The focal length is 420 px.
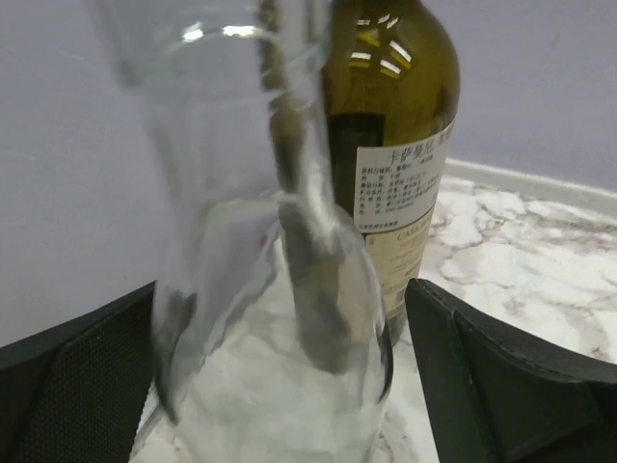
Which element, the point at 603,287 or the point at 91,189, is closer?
the point at 91,189

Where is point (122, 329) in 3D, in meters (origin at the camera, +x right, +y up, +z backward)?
(-0.049, -0.026, -0.109)

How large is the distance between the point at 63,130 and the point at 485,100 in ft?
1.17

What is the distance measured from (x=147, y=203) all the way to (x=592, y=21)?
0.35 metres

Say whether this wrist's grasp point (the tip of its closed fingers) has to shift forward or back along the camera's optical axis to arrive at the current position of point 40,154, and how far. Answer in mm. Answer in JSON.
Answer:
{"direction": "forward", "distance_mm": 41}

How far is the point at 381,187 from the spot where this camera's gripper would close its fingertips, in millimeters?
58

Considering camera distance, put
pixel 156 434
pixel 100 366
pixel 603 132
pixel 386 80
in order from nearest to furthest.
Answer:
pixel 100 366 < pixel 386 80 < pixel 156 434 < pixel 603 132

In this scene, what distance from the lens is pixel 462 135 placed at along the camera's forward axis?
16.91 inches

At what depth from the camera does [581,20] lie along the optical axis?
32.0 centimetres

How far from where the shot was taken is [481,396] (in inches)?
3.50

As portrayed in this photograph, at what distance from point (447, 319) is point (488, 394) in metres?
0.03

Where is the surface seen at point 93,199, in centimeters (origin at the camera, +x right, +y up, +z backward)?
(-11.6, 1.7, -22.3)

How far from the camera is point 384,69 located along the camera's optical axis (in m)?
0.15

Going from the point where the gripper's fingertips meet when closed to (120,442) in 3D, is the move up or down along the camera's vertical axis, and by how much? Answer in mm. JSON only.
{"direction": "down", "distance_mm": 35}

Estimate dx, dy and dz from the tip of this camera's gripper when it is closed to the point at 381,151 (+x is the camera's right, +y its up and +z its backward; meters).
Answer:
(0.035, 0.051, -0.010)

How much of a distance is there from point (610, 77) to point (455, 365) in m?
0.35

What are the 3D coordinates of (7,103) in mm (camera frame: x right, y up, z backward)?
(-125, 53, -172)

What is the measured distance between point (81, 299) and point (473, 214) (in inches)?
12.60

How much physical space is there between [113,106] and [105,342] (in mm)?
160

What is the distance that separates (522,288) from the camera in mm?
321

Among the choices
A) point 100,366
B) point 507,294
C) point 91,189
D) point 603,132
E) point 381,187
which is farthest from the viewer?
point 603,132

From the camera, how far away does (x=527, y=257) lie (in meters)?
0.34

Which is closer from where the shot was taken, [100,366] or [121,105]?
[100,366]

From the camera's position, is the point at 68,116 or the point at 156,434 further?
the point at 156,434

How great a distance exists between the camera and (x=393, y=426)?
0.25 m

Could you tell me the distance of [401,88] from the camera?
5.91 inches

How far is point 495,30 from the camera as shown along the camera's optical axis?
35.2 centimetres
